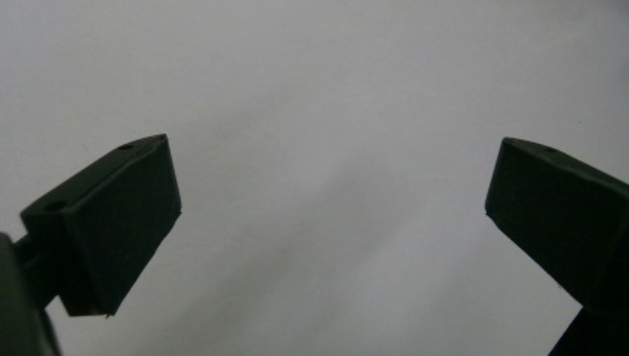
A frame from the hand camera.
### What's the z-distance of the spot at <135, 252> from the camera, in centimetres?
~7.3 cm

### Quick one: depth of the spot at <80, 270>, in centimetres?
~5.9 cm

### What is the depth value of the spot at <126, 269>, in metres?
~0.070 m

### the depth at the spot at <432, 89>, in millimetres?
~216 mm

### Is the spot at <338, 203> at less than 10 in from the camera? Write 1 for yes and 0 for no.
1

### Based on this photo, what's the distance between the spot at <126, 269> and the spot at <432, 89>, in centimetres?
~20.6 cm

